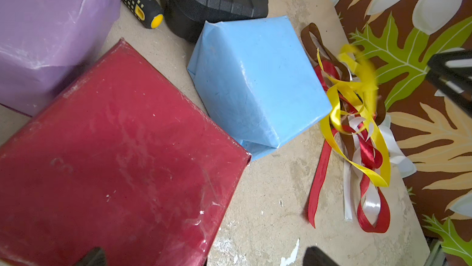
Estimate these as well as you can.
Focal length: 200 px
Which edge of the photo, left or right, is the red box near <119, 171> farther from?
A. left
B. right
B. right
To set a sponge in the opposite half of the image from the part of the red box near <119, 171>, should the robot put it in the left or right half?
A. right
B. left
A. right
